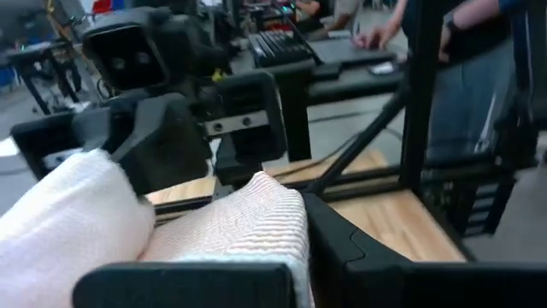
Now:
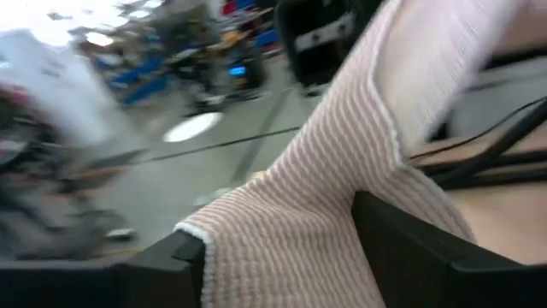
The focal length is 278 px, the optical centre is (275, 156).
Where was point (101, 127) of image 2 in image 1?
out of view
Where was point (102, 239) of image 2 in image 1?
out of view
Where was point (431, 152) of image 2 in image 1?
[288, 172]
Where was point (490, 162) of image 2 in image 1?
[330, 181]
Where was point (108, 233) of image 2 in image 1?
out of view
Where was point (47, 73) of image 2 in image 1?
out of view
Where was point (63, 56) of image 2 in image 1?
out of view
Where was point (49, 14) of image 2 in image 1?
out of view
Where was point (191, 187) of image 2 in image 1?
hidden
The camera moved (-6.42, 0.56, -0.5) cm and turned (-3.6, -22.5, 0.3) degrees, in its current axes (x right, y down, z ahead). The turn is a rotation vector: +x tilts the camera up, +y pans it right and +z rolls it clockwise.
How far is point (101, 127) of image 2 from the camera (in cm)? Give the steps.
Match in image 1: out of view, so can't triangulate
Depth ≈ 481.5 cm
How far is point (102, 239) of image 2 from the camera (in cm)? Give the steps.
Match in image 1: out of view, so can't triangulate
Depth ≈ 238.4 cm
